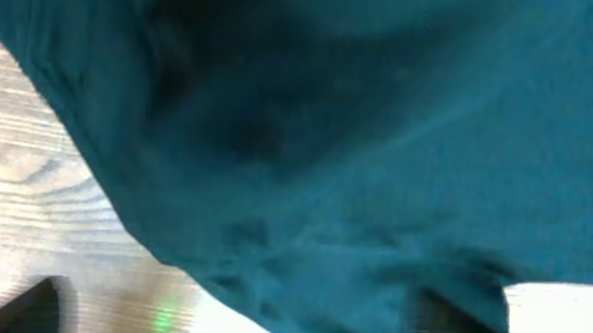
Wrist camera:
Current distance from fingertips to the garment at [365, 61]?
Approximately 0.13 meters

